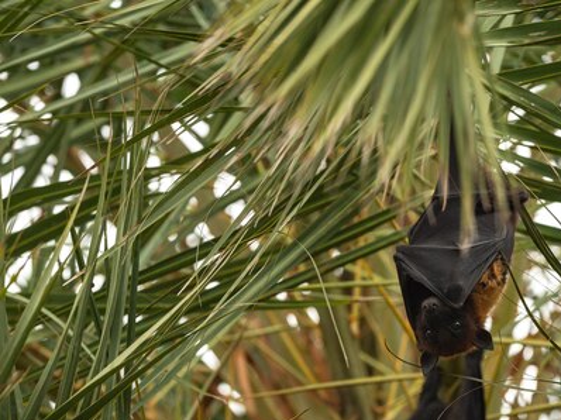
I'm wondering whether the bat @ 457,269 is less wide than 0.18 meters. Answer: yes
